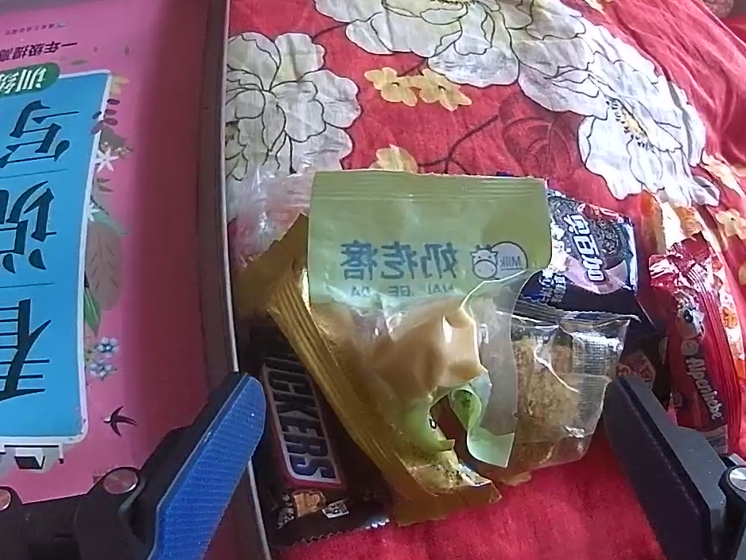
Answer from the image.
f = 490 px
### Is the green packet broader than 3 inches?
No.

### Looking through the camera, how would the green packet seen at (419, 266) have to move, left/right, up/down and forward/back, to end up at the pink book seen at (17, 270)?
Left by 6.1 inches, then down by 0.1 inches, then back by 0.6 inches.

